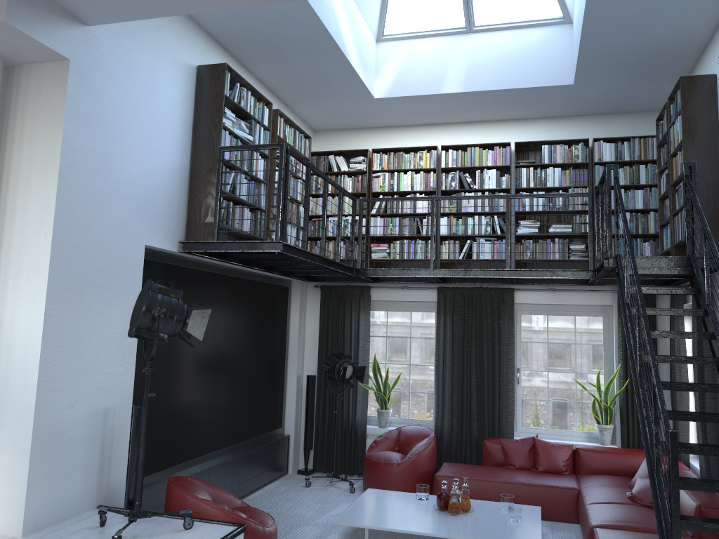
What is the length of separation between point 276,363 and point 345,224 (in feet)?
6.41

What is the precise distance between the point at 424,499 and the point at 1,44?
16.6ft

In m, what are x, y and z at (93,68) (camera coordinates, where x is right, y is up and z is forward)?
(-1.85, 1.23, 4.33)

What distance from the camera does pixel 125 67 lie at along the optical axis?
4666mm

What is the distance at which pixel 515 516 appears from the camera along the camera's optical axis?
529cm

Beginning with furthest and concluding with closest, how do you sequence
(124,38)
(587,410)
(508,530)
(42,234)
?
(587,410) → (508,530) → (124,38) → (42,234)

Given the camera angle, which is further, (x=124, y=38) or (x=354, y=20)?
(x=354, y=20)

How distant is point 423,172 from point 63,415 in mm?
5104

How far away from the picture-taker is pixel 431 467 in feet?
22.6

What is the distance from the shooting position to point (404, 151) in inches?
320

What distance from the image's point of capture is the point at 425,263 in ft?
26.1

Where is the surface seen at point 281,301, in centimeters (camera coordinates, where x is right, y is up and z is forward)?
(-97, -71, 781)

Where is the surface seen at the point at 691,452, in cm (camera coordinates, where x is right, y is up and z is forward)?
(203, -127, 381)

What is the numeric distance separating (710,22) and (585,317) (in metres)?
3.53

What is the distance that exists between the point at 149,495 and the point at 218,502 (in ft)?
2.12

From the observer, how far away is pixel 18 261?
157 inches

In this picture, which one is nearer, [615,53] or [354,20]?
[615,53]

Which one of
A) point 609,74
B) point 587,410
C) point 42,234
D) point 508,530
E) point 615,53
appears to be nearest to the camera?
point 42,234

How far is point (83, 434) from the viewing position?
13.8 ft

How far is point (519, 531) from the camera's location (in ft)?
16.5

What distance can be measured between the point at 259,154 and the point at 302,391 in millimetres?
3382

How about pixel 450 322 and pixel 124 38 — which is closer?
pixel 124 38

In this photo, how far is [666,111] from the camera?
6126 millimetres
